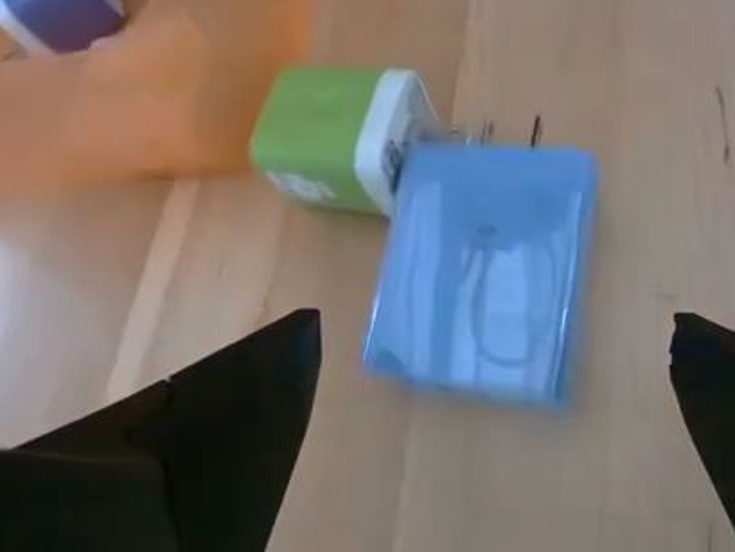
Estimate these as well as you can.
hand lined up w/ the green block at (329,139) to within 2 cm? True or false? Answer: False.
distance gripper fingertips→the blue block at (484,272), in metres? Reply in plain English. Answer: The distance from the fingertips to the blue block at (484,272) is 0.02 m.
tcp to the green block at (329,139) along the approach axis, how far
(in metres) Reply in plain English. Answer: The gripper's remaining advance to be level with the green block at (329,139) is 0.05 m.
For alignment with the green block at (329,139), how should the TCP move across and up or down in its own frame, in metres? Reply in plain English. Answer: To line the gripper up with the green block at (329,139) in its own frame, it should move 0.04 m to the left and 0.03 m up.
